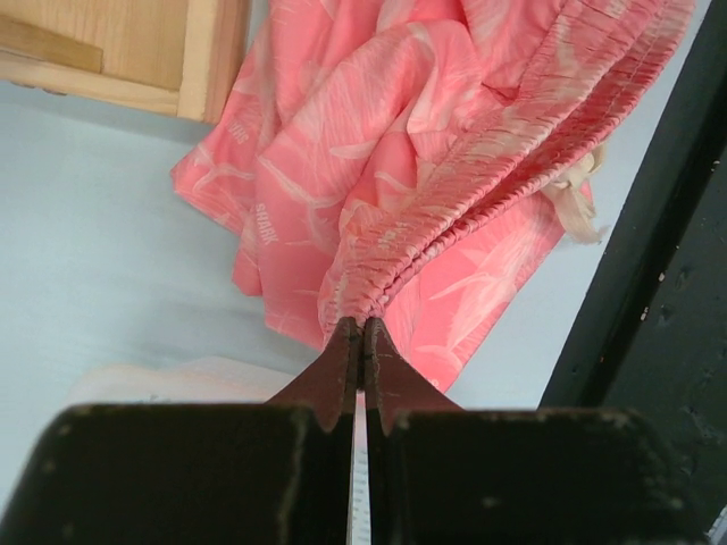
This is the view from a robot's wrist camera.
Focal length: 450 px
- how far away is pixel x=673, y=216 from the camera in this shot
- Around 11.6 inches.
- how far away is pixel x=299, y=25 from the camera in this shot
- Around 9.6 inches.
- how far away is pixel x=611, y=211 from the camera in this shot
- Around 11.6 inches.
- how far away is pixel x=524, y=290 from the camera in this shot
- Around 12.3 inches.
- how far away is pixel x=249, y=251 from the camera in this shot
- Around 11.1 inches.
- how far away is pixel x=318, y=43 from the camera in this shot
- Around 9.8 inches.
